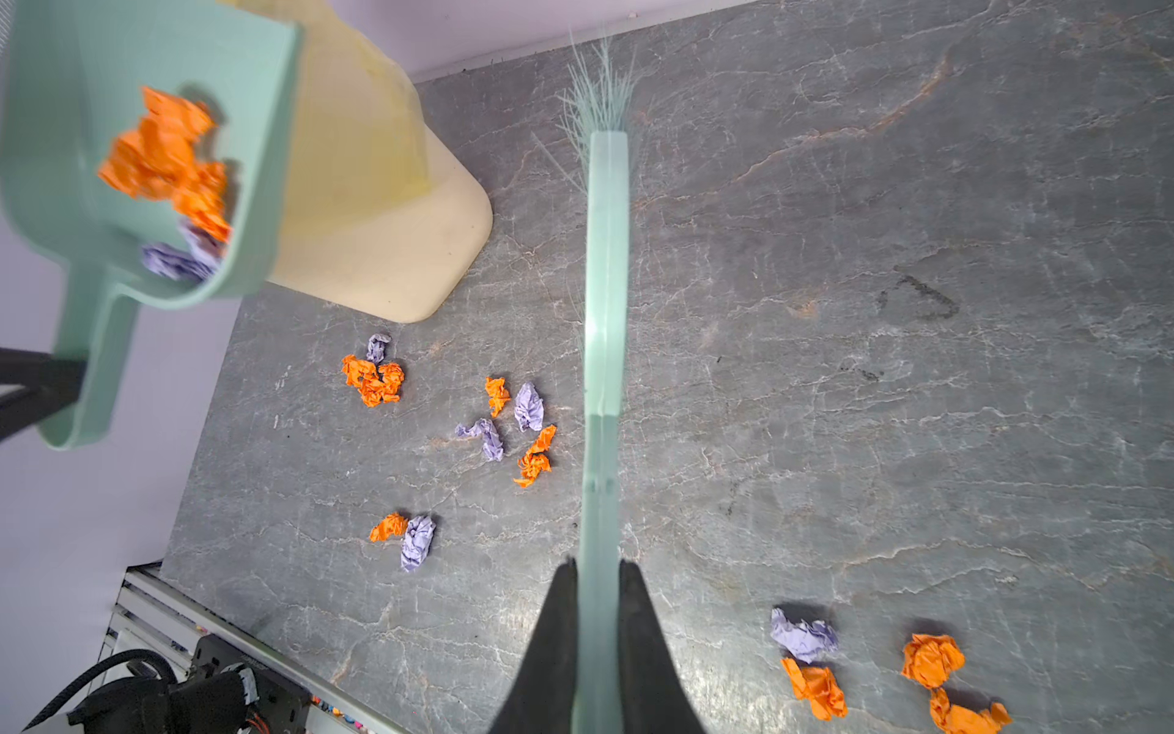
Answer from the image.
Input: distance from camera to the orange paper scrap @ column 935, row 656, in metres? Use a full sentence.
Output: The estimated depth of the orange paper scrap @ column 935, row 656 from the camera is 0.251 metres.
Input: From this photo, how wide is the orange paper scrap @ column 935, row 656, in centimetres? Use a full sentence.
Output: The true width of the orange paper scrap @ column 935, row 656 is 3.4 centimetres.
